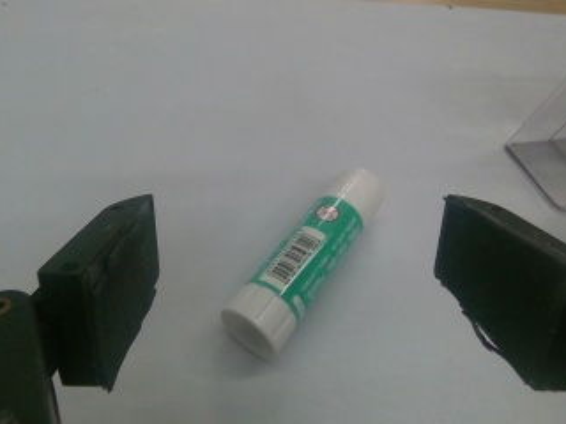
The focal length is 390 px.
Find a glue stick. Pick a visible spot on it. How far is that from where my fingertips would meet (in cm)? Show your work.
Where the fingertips would meet: at (292, 218), depth ~ 11.2 cm
Glue stick: at (264, 311), depth ~ 13.6 cm
Forward = object depth - fingertip depth = 13.6 - 11.2 = 2.4 cm
Right of the fingertips ~ -0.8 cm
Down from the fingertips ~ 3.3 cm
Straight-line distance = sqrt(forward**2 + right**2 + down**2) = sqrt(2.4**2 + (-0.8)**2 + 3.3**2) = 4.2 cm
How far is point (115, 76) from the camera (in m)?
0.233
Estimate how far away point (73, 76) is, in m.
0.227
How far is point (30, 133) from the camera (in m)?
0.196
